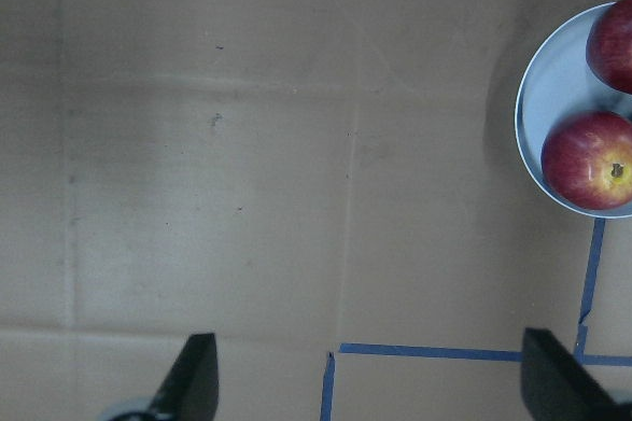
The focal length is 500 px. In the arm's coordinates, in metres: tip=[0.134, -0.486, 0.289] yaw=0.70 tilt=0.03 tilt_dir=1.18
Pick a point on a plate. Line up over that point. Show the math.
Plate: at (543, 120)
Where the gripper would land: (337, 200)
Error right in the image ≈ 0.180 m
Error up in the image ≈ 0.067 m
Image right, in the arm's axes = (cos(yaw), sin(yaw)) = (cos(0.70), sin(0.70)) = (0.765, 0.644)
Image up, in the arm's axes = (-sin(yaw), cos(yaw)) = (-0.644, 0.765)
Move = error right · image right + error up · image up = 0.180 · (0.765, 0.644) + 0.067 · (-0.644, 0.765) = (0.095, 0.167) m
Target = tip + move = (0.134, -0.486) + (0.095, 0.167) = (0.229, -0.319) m
Length of the move = √(0.095² + 0.167²) = 0.192 m
Lined up before the move (within 0.02 m)? 0.192 ≥ 0.02, so no
